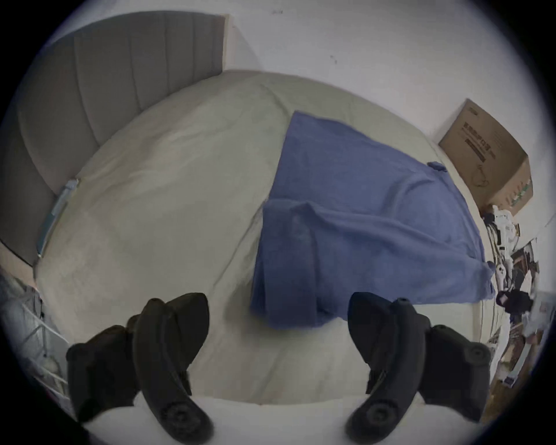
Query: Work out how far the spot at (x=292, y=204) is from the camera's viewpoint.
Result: 17.6 cm
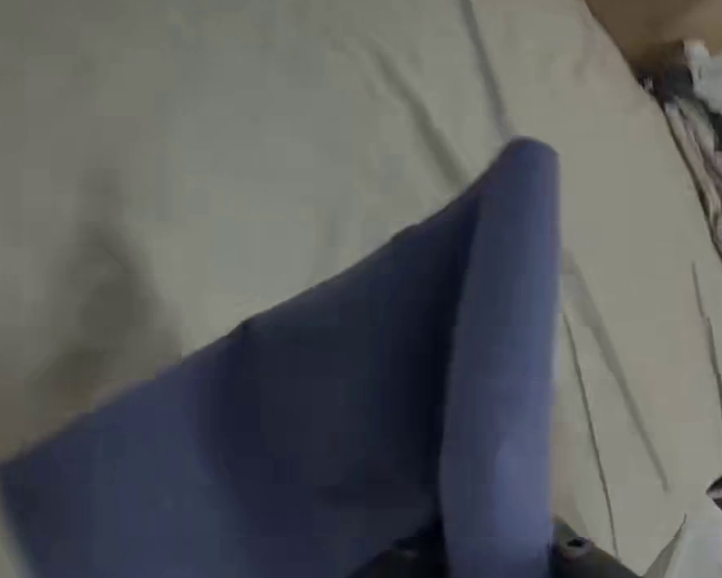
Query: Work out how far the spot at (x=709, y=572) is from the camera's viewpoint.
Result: 24.9 cm
